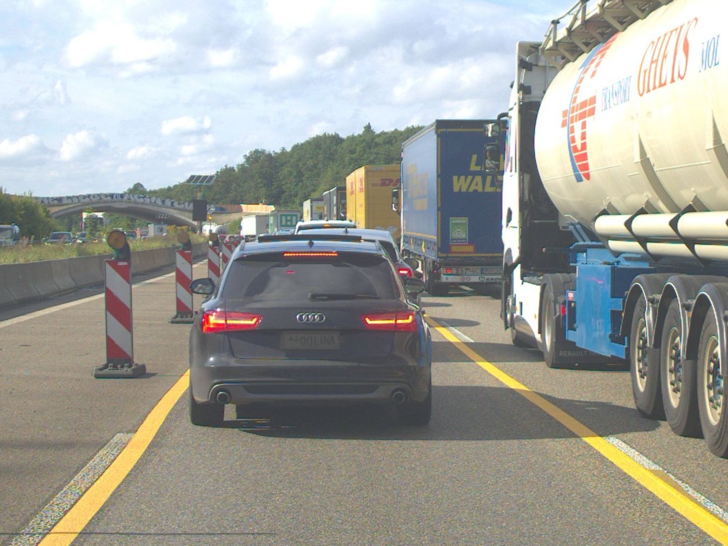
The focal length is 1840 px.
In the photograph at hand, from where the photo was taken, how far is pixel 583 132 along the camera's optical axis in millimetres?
18563

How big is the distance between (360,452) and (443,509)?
8.58ft

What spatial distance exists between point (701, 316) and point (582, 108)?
20.1 ft

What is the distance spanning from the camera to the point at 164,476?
451 inches

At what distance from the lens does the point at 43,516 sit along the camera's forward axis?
9716 mm

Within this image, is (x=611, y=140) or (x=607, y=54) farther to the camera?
(x=607, y=54)

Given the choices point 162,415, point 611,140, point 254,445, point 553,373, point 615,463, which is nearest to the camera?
point 615,463

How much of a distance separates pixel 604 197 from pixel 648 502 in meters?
8.45

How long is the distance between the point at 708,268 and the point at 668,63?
2207 mm

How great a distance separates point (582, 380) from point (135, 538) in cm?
1046

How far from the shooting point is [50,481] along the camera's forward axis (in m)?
11.2

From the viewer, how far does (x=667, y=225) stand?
14688mm

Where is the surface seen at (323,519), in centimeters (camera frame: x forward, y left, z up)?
(969, 21, -129)

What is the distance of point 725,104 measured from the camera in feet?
39.1

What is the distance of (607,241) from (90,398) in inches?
269

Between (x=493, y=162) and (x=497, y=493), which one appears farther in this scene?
(x=493, y=162)

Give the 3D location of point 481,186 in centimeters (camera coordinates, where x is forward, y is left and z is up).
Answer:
(4113, -263, 192)

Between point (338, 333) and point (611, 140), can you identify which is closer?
point (338, 333)

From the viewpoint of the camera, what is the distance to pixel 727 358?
1222cm

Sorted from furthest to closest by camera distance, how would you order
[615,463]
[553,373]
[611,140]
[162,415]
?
[553,373]
[611,140]
[162,415]
[615,463]

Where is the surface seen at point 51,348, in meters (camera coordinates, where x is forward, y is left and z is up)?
(23.60, 4.02, -0.96)

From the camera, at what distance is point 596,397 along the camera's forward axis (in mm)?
16964

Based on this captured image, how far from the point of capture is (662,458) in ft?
40.8
